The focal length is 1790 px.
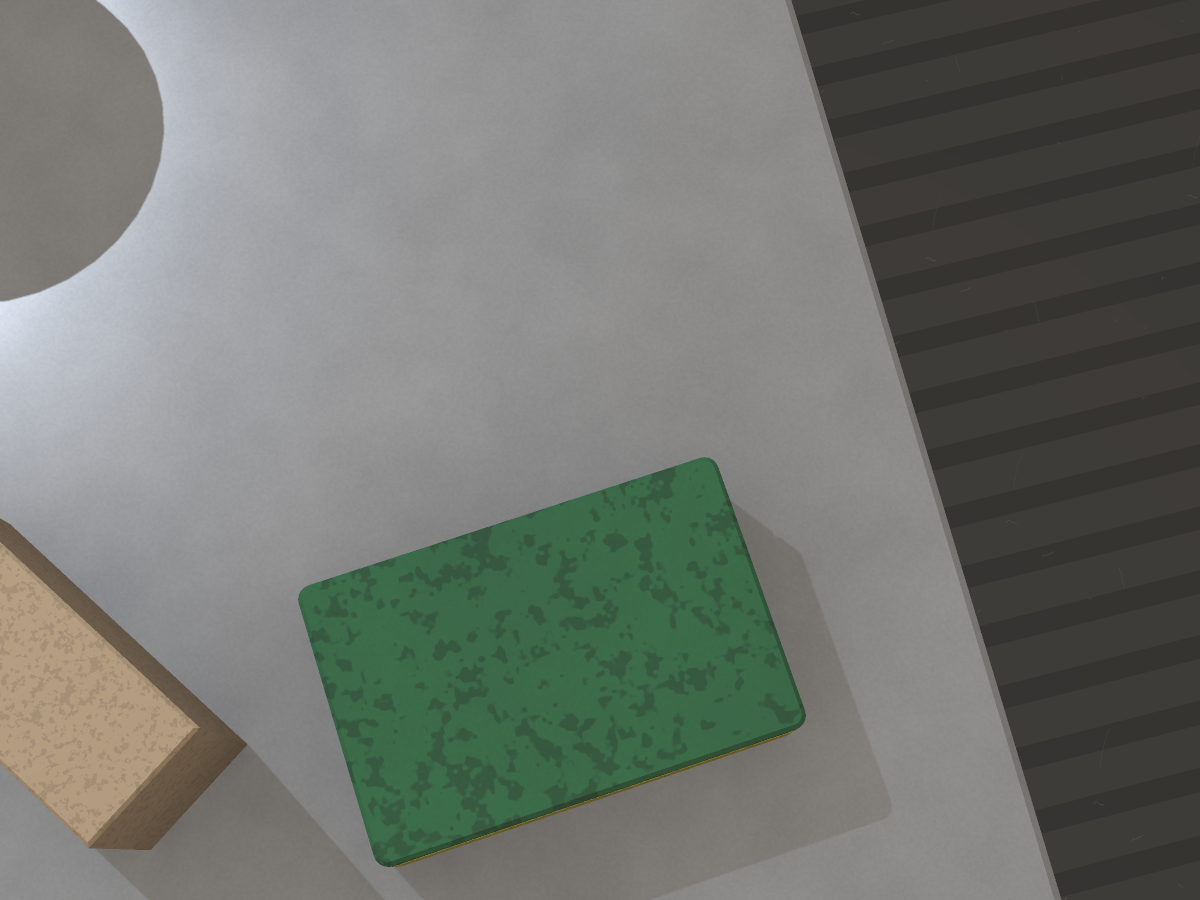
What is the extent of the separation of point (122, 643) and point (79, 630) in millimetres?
22

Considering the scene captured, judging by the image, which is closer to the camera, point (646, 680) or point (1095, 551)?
point (646, 680)

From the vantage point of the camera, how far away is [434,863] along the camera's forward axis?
40.3 centimetres

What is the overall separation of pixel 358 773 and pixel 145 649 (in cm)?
6.6

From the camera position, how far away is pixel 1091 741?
1.243 metres

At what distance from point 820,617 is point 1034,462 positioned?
911 millimetres

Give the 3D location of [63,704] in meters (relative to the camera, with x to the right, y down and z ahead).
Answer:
(-0.107, 0.051, 0.358)

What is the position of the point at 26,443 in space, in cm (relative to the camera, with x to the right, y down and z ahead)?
(-13.6, -0.2, 42.4)

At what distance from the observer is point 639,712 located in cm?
38.6

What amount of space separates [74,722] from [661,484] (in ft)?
0.438

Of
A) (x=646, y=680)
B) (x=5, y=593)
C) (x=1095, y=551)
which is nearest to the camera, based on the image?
(x=5, y=593)

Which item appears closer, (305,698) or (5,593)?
(5,593)

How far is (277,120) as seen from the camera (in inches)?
17.44

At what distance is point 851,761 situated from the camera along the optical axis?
408mm

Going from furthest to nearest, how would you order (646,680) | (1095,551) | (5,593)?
(1095,551) → (646,680) → (5,593)

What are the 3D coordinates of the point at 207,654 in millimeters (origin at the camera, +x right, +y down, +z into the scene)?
(-91, 47, 413)

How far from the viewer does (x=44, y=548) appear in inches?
16.47

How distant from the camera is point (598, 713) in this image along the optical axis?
38.6 centimetres

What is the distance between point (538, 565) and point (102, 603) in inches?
4.14

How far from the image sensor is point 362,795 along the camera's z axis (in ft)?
1.252

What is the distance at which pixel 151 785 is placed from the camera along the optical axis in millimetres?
359

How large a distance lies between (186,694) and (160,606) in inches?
1.11
